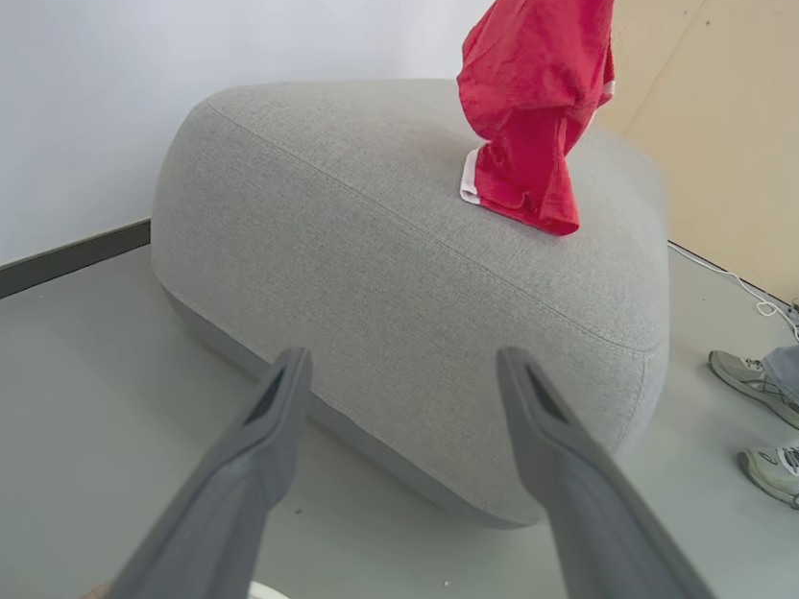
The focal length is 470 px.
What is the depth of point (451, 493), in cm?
47.9
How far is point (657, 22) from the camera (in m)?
1.471
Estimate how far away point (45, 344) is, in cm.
54.9
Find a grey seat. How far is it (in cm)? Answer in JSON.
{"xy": [396, 232], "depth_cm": 40.0}
